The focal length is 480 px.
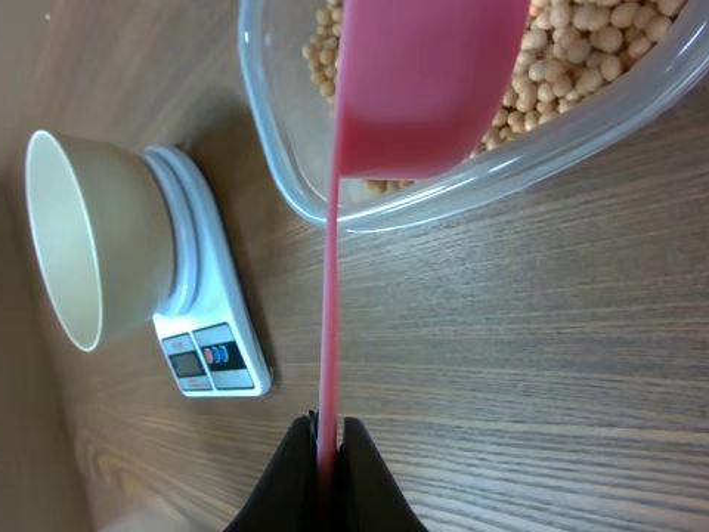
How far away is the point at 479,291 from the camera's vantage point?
0.227m

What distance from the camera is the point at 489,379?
0.232 metres

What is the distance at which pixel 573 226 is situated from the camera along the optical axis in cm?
19.2

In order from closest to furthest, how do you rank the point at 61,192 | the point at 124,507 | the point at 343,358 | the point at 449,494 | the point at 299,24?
1. the point at 299,24
2. the point at 449,494
3. the point at 343,358
4. the point at 61,192
5. the point at 124,507

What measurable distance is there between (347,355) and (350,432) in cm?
21.7

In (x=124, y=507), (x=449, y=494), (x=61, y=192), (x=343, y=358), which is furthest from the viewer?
(x=124, y=507)

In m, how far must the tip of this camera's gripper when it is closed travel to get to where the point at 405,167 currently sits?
0.071

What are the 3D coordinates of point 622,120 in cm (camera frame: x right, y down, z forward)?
(6.2, -3.4, 11.4)

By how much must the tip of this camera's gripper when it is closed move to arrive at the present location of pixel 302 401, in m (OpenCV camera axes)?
(-0.033, 0.063, 0.250)

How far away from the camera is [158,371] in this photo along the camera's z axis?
0.535 meters

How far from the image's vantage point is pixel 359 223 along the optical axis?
0.572 feet

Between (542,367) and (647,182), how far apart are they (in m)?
0.086

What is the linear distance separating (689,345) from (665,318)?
1.1 cm

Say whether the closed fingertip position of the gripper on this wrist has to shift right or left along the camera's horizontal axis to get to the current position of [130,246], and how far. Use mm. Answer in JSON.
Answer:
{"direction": "left", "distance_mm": 145}

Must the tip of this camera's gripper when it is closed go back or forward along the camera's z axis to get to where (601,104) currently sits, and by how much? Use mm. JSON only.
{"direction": "forward", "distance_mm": 23}

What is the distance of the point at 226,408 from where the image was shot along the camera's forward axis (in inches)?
16.96

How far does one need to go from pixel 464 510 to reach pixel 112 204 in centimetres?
28.0

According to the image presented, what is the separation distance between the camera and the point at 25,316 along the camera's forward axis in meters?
0.985

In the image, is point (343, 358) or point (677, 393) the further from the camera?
point (343, 358)

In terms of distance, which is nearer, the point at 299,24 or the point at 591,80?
the point at 591,80

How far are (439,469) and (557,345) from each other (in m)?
0.106

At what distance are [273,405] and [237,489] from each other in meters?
0.136

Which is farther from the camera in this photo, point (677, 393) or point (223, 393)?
point (223, 393)

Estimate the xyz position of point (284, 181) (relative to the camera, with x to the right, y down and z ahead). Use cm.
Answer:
(-2.9, -3.4, 19.3)

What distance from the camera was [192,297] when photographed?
37.4 centimetres

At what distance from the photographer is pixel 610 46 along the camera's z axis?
0.139 m

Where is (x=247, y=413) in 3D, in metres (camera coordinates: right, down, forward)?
(-0.092, 0.126, 0.405)
